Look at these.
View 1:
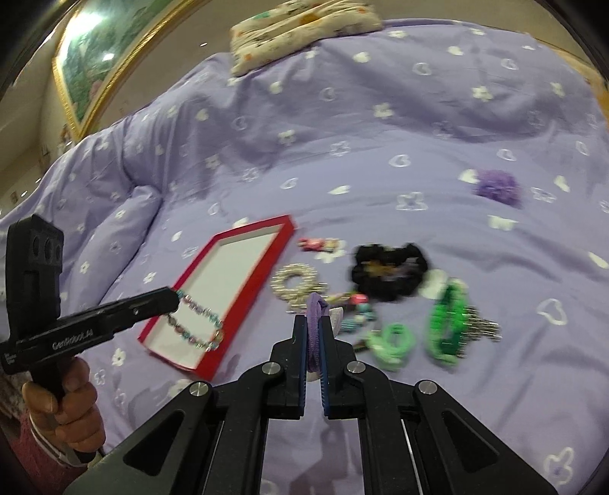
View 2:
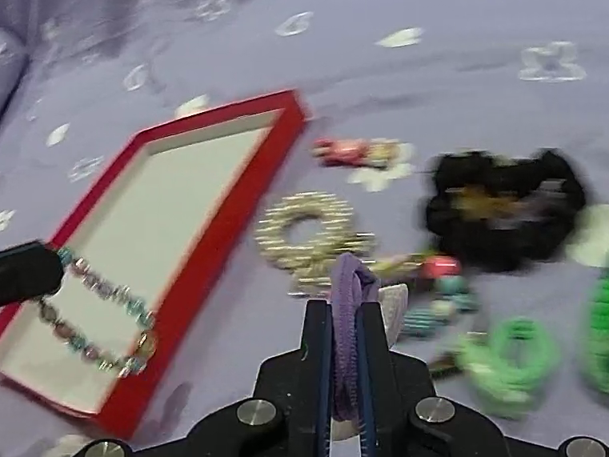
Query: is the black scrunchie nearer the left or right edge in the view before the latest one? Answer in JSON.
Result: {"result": "right"}
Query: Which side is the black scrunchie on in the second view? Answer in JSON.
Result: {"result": "right"}
